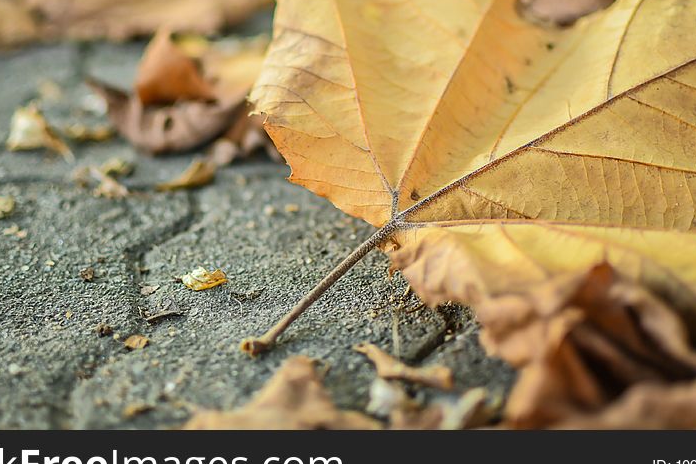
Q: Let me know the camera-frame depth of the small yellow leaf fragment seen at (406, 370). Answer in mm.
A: 299
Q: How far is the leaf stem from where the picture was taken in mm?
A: 307
